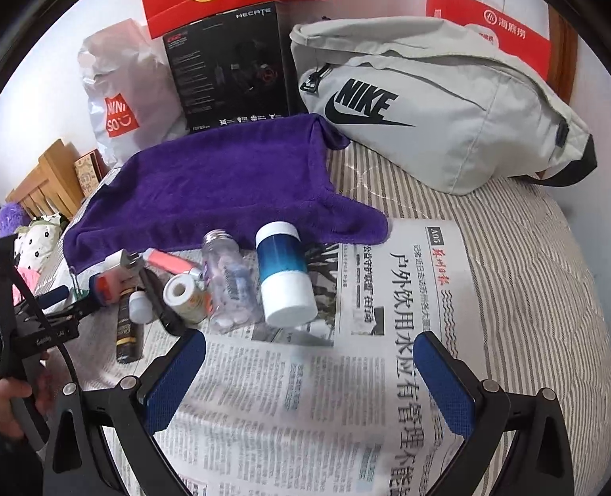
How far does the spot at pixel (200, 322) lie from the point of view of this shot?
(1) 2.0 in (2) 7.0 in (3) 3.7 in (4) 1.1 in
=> (2)
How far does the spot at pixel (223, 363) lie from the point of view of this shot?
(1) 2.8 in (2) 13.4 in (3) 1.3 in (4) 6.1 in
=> (4)
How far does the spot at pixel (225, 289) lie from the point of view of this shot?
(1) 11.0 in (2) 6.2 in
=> (2)
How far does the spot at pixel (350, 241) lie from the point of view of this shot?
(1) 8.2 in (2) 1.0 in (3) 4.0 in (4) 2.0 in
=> (1)
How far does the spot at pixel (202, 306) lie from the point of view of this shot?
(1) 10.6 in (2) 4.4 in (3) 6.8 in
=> (3)
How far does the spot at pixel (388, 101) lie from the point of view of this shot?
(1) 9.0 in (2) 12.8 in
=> (1)
